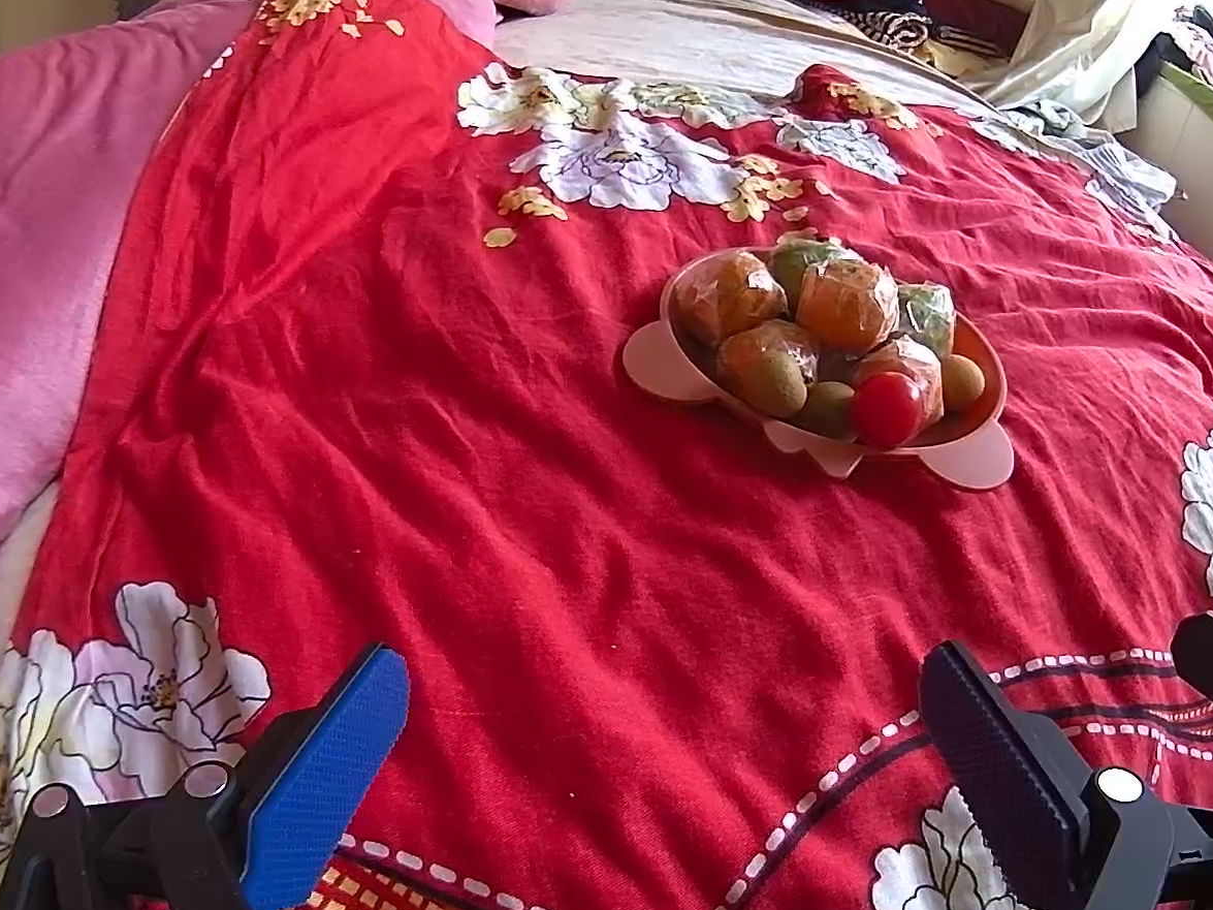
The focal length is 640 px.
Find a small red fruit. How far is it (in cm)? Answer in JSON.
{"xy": [887, 411], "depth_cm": 21.3}
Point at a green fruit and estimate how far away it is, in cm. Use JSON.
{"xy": [829, 402], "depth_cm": 23.5}
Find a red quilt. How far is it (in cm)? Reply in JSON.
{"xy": [663, 840], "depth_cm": 14.3}
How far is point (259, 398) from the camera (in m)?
0.224
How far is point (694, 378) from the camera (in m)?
0.238
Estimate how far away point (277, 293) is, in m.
0.266
